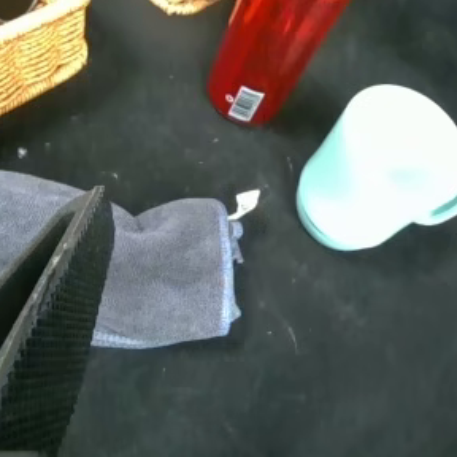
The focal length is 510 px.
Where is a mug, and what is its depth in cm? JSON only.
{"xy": [391, 175], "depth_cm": 28.5}
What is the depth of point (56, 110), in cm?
32.5
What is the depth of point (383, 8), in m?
0.48
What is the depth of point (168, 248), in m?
0.26
